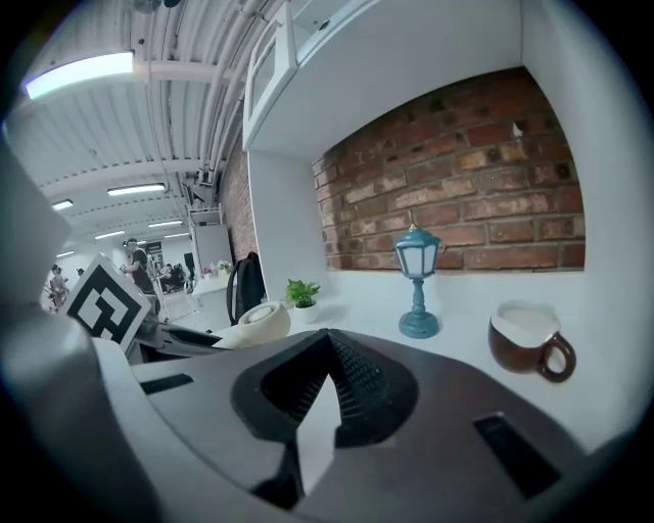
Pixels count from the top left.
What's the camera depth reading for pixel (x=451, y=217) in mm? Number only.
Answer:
323
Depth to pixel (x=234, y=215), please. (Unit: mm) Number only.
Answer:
2060
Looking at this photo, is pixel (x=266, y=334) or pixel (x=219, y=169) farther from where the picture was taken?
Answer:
pixel (x=219, y=169)
